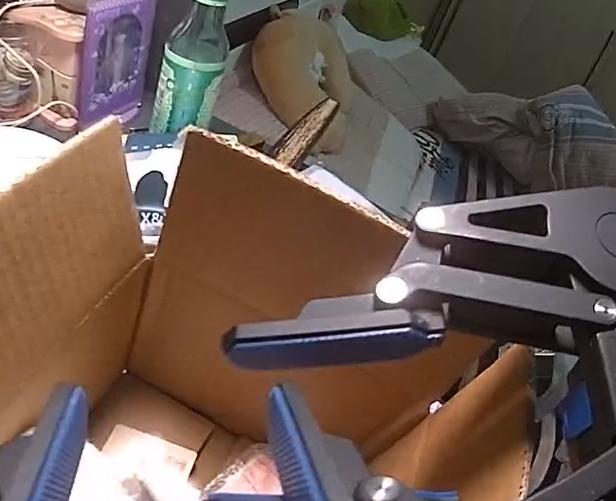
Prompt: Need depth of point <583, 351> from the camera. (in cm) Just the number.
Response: 12.3

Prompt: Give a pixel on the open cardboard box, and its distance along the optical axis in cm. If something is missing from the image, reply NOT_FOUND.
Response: <49, 276>, 16.0 cm

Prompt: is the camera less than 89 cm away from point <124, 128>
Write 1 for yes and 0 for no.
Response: 1

